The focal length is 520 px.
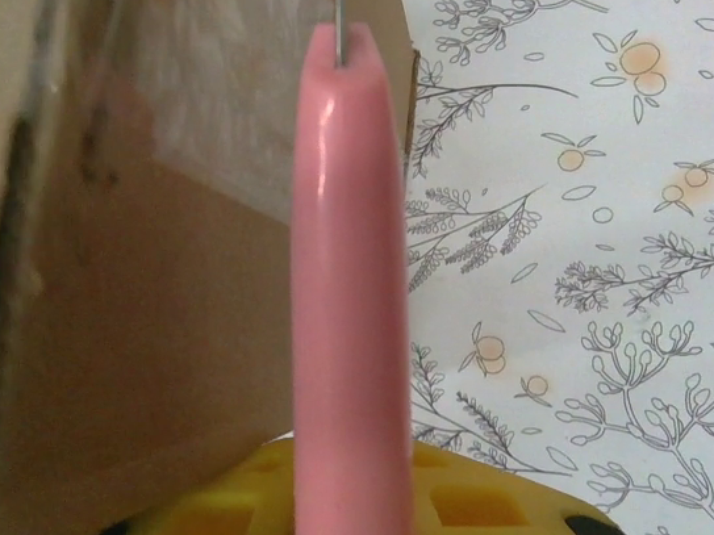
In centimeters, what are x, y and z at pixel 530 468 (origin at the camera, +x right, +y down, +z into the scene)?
(6.1, 7.1, 18.1)

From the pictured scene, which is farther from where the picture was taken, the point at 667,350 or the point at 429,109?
the point at 429,109

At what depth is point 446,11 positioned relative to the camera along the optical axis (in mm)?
203

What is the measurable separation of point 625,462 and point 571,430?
0.02 meters

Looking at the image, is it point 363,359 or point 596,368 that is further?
point 596,368

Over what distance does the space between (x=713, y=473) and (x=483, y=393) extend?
7.5 centimetres

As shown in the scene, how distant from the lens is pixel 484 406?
0.19 meters

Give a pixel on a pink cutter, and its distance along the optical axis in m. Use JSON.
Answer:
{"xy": [349, 325], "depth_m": 0.052}

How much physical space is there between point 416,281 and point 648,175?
0.09 m

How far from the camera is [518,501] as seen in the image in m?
0.07

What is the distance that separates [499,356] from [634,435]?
0.165 ft

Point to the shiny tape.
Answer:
(217,75)

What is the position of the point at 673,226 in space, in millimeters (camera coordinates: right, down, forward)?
(108, -14, 177)

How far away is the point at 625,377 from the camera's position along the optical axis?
176mm

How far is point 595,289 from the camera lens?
0.594 ft

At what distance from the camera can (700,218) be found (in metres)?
0.17

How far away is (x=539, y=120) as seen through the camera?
0.19m

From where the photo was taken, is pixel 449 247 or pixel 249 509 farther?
pixel 449 247

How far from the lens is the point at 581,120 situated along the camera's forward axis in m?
0.19
